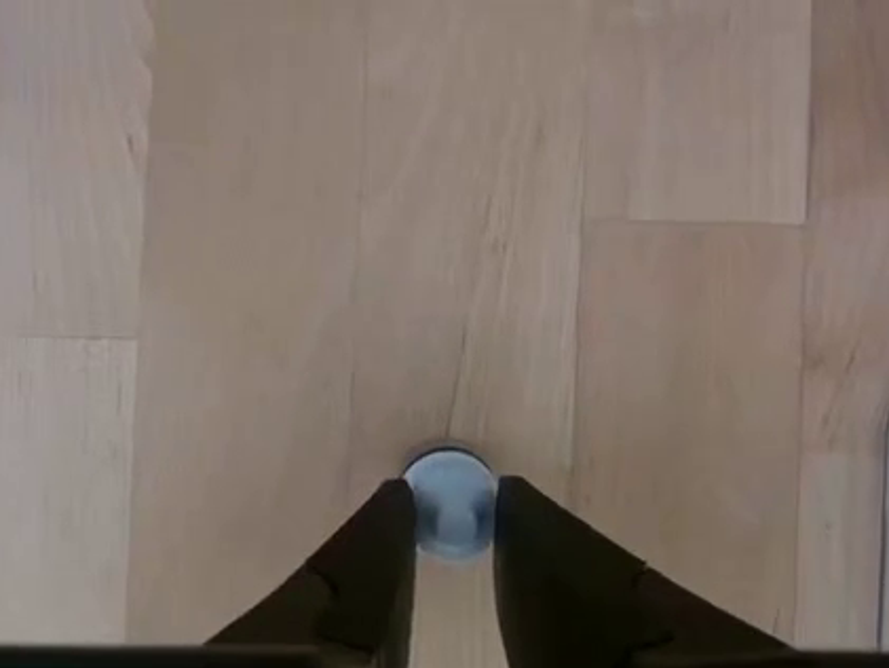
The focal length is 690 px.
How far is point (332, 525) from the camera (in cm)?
14.2
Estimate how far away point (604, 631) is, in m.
0.062
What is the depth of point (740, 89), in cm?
14.3
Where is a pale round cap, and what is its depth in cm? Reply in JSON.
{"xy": [450, 504], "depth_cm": 10.6}
